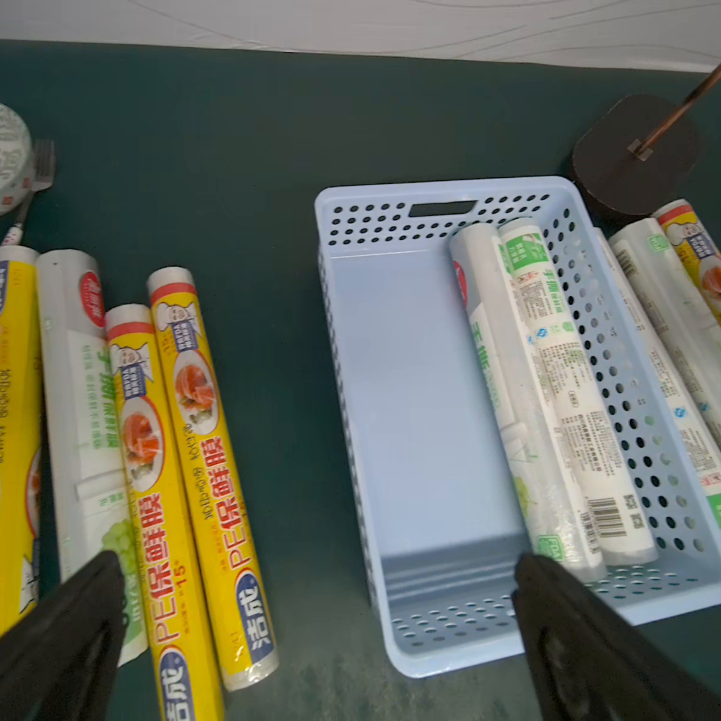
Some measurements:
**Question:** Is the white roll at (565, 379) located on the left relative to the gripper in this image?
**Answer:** No.

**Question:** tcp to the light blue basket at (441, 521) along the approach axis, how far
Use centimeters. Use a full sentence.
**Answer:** Along the tool axis, the light blue basket at (441, 521) sits beyond the tool tip by 18.1 cm.

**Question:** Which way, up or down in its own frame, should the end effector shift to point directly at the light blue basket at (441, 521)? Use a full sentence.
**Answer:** For pointing at the light blue basket at (441, 521), the required vertical shift in the end effector's frame is down.

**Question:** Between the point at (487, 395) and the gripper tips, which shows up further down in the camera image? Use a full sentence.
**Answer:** The gripper tips are further down in the camera image.

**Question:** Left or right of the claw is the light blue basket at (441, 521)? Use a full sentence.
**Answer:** To bring the tool in line with the light blue basket at (441, 521), nudge it right.

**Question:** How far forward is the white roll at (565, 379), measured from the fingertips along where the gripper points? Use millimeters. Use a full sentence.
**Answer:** Looking down the gripper's axis, the fingertips are behind the white roll at (565, 379) by 235 mm.

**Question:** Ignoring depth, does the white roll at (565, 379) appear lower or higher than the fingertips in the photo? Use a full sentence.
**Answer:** The white roll at (565, 379) is higher in the photo.

